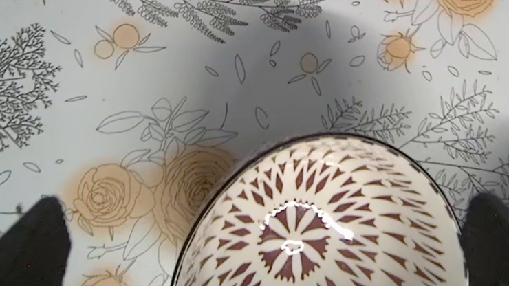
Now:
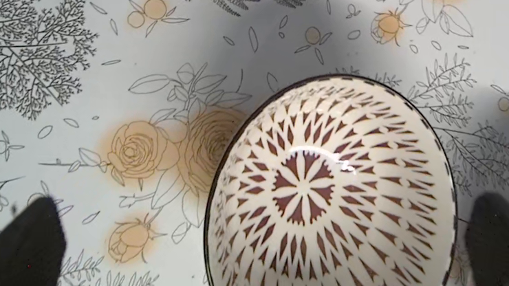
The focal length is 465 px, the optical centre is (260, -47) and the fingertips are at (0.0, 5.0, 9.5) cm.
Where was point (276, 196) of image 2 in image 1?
[262, 251]
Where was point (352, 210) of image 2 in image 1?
[349, 265]
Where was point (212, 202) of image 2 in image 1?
[183, 262]
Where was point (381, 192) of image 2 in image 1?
[383, 248]
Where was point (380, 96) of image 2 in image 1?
[381, 154]
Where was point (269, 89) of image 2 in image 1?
[257, 125]
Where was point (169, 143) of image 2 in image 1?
[143, 187]
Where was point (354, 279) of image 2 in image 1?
out of view
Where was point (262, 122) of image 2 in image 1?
[245, 175]
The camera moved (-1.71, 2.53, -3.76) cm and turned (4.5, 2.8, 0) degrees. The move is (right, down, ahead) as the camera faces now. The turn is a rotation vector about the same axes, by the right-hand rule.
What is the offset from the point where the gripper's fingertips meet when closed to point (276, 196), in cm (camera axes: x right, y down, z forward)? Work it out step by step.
Same point in image 1: (262, 251)
Lens distortion: small
With the camera's turn undone = (262, 251) rotated by (-4.5, -2.8, 0) degrees = (239, 306)
Shift in y = 306 - 196 = 110 px
Pixels from centre = 306 - (-47) = 353 px
Depth = (focal length × move down - pixels from centre × move ahead) / shift = (465 × 2.53 - 353 × (-3.76)) / 110 = (1176.45 - (-1327.28)) / 110 = 2503.73 / 110 = 22.8 cm
Right of the camera ≈ 0.8 cm
Down from the camera ≈ 11.2 cm
Offset = (right, down, depth) - fingertips = (0.8, 11.2, 22.8) - (0.0, 5.0, 9.5) = (0.8, 6.2, 13.3) cm
Between the fingers? no
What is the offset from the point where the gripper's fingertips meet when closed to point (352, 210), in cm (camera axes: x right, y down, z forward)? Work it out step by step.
Same point in image 1: (349, 265)
Lens distortion: small
With the camera's turn undone = (349, 265) rotated by (-4.5, -2.8, 0) degrees = (330, 318)
Shift in y = 318 - 210 = 108 px
Pixels from centre = 318 - (-47) = 365 px
Depth = (focal length × move down - pixels from centre × move ahead) / shift = (465 × 2.53 - 365 × (-3.76)) / 108 = (1176.45 - (-1372.4)) / 108 = 2548.85 / 108 = 23.6 cm
Right of the camera ≈ 4.7 cm
Down from the camera ≈ 12.2 cm
Offset = (right, down, depth) - fingertips = (4.7, 12.2, 23.6) - (0.0, 5.0, 9.5) = (4.7, 7.2, 14.1) cm
Between the fingers? no
